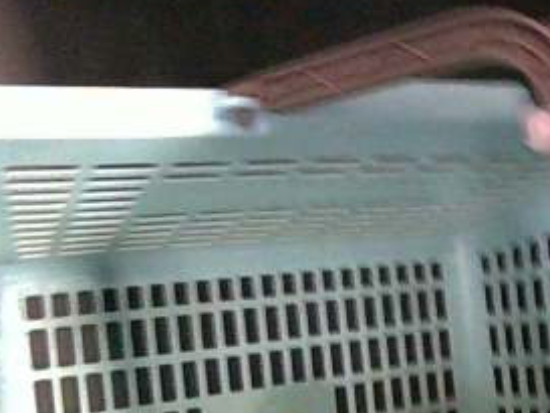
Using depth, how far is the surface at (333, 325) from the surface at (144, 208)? about 6.7 inches
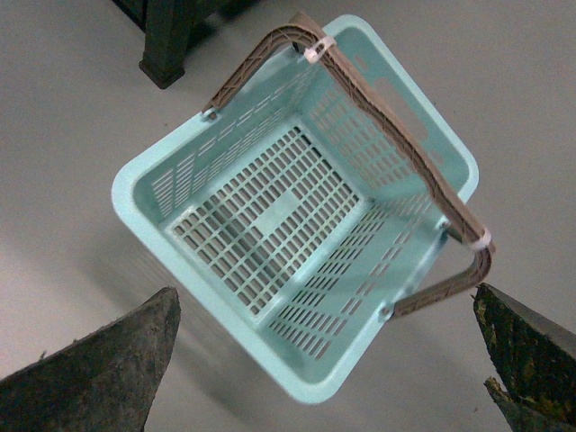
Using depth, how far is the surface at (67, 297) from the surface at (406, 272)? about 15.7 inches
